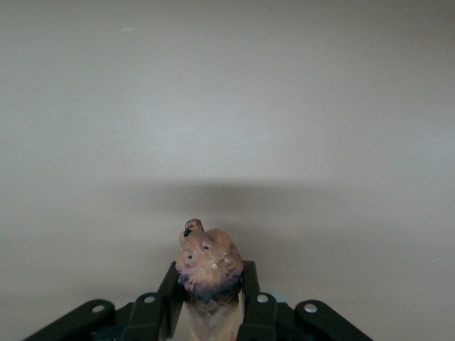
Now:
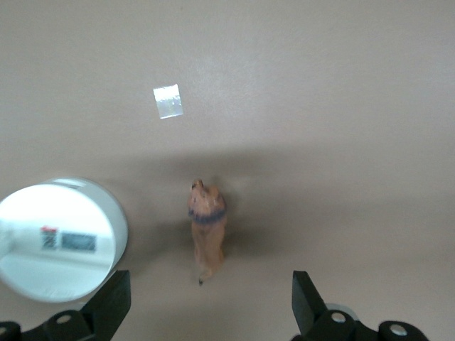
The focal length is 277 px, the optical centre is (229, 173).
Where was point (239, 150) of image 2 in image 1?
[47, 228]
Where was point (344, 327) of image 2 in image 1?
on the gripper
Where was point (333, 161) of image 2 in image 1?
[146, 252]
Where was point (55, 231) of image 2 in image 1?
out of view
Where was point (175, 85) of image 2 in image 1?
out of view
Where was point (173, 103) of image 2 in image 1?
out of view
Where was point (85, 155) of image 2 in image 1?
out of view
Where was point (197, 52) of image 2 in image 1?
[12, 125]
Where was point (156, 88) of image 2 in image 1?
out of view
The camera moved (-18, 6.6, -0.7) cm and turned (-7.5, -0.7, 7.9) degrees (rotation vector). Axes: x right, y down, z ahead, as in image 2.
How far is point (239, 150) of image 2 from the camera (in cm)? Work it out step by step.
Match in image 1: (47, 228)
Lens distortion: small
Corrected for the turn = (47, 228) rotated by (7.5, 0.7, -7.9) degrees = (62, 214)
Disparity in x = 62 − 239 = -177 px
Pixels from centre = 62 − 229 = -167 px
Depth = (focal length × move right − pixels from centre × move ahead) / disparity = (277 × (-18) − (-167) × (-0.7)) / (-177) = (-4986 − 116.9) / (-177) = -5102.9 / (-177) = 28.8 cm
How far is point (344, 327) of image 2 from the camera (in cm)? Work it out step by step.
Match in image 1: it moves with the camera, so can't triangulate
Depth by eye ≈ 9.8 cm
